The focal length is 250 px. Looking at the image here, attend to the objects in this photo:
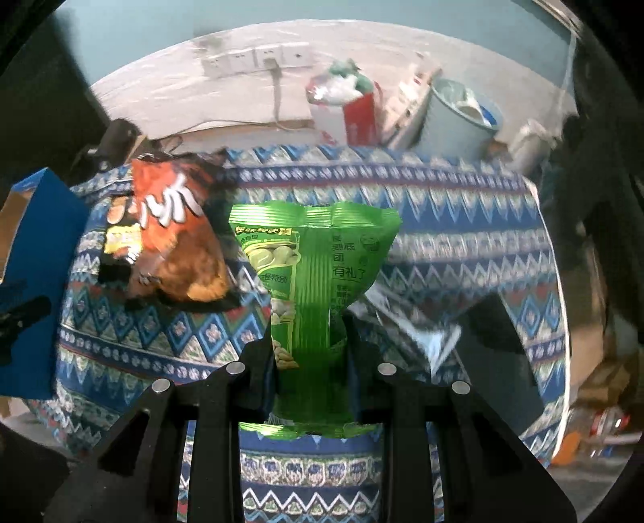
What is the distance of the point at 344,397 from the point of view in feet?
0.278

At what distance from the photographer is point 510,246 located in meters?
0.212

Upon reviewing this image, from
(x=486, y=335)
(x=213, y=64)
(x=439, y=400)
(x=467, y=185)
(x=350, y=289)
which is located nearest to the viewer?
(x=439, y=400)

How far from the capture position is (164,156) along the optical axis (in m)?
0.195

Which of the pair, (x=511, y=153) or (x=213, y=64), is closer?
(x=213, y=64)

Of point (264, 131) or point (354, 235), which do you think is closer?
point (354, 235)

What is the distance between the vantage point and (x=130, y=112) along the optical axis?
2.124 ft

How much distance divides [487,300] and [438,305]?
0.177 ft

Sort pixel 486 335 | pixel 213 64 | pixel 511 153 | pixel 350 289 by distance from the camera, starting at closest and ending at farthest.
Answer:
pixel 350 289 → pixel 486 335 → pixel 213 64 → pixel 511 153

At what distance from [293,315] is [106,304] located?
25.5cm

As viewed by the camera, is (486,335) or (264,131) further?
(264,131)

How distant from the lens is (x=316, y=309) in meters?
0.087

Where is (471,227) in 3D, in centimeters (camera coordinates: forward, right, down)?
(23.2, 17.5, -3.6)

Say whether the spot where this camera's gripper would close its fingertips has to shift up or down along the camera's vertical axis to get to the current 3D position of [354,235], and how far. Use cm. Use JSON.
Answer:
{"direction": "up", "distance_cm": 4.6}

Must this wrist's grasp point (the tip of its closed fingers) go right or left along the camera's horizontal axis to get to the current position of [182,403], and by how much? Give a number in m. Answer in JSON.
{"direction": "left", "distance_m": 0.042}

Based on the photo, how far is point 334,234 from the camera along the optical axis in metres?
0.091

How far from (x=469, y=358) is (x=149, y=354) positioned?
0.306 metres

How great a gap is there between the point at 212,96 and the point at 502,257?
90.8cm

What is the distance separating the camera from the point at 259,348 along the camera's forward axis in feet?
0.290

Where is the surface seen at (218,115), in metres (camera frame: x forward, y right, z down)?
(0.750, -0.341, -0.529)

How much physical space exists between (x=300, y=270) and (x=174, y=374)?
0.634 feet

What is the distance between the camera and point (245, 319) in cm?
21.6

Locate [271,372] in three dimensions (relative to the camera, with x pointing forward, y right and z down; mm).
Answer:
(79, -14, 39)

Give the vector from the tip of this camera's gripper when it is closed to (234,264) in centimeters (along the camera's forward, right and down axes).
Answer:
(10.4, -7.6, -3.2)

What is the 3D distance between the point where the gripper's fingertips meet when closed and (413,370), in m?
0.124

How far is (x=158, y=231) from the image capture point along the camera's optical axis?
0.175 metres

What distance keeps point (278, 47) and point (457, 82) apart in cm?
55.1
